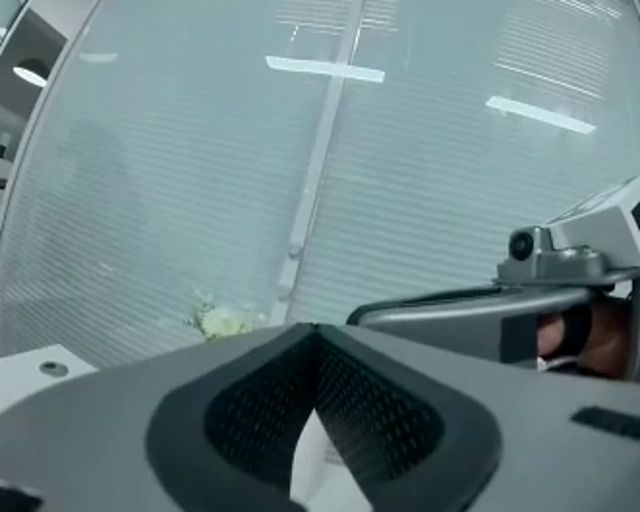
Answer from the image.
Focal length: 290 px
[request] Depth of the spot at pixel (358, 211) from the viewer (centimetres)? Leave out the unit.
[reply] 66.1
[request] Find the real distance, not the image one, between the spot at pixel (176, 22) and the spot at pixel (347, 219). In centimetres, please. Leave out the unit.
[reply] 86.8
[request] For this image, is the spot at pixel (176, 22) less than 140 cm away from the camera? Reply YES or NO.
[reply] YES.
